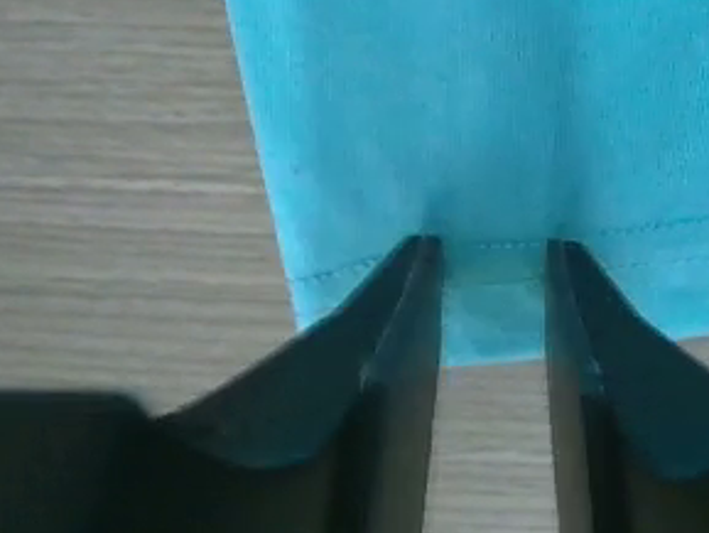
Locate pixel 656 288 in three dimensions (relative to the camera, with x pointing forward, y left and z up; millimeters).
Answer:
(147, -47, -4)

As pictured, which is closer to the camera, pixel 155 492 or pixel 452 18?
pixel 155 492

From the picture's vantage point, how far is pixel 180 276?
0.169 metres

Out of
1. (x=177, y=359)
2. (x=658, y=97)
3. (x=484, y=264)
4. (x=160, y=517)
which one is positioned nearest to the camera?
(x=160, y=517)

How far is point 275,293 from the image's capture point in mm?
166

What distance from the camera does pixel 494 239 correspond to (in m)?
0.150

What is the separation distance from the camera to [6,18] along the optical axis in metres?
0.150

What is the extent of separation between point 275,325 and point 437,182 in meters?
0.041

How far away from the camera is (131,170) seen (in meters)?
0.160

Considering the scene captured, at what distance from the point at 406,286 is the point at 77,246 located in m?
0.072

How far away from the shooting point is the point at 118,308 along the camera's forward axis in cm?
17.5

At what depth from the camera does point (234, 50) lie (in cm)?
14.4

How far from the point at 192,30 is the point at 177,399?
2.77 inches

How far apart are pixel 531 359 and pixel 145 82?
0.250 ft

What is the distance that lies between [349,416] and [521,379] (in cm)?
8.9

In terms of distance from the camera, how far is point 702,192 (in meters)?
0.137

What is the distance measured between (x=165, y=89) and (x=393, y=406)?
0.270 ft

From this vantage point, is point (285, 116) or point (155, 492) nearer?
point (155, 492)

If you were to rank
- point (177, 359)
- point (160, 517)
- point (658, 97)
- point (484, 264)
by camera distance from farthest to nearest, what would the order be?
point (177, 359) → point (484, 264) → point (658, 97) → point (160, 517)

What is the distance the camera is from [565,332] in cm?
10.3

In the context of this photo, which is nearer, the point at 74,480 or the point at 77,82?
the point at 74,480

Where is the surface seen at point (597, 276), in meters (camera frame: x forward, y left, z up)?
(0.123, -0.032, -0.001)

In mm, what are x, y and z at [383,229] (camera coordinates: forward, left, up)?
(152, -5, 6)
